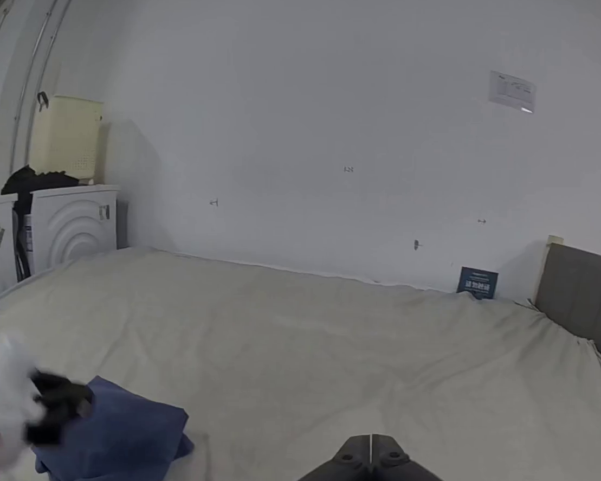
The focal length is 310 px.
Pixel 560,197 and pixel 289,66: which one is nearer to the camera?
1. pixel 560,197
2. pixel 289,66
Answer: 1. pixel 560,197
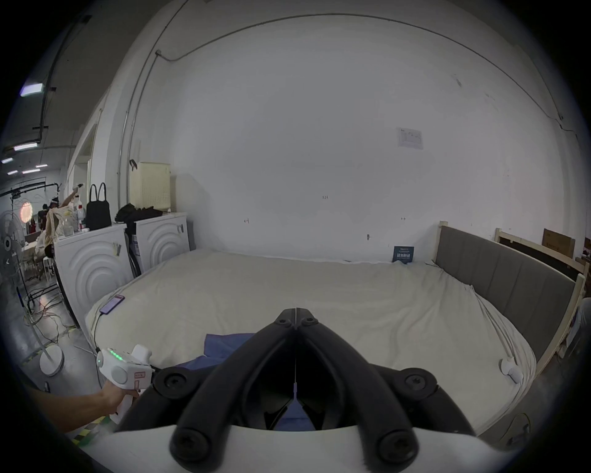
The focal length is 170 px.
Pixel 283,293 and pixel 430,225: which one is nearer to the camera?
1. pixel 283,293
2. pixel 430,225
Answer: 1. pixel 283,293
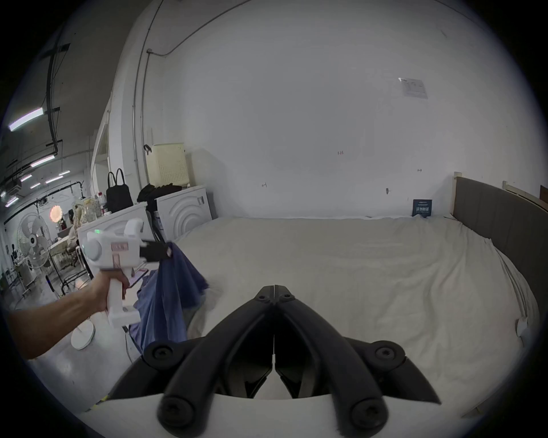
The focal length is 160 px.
Pixel 267,239 and pixel 165,175: which one is nearer to the camera?
1. pixel 165,175
2. pixel 267,239
Answer: 2. pixel 267,239
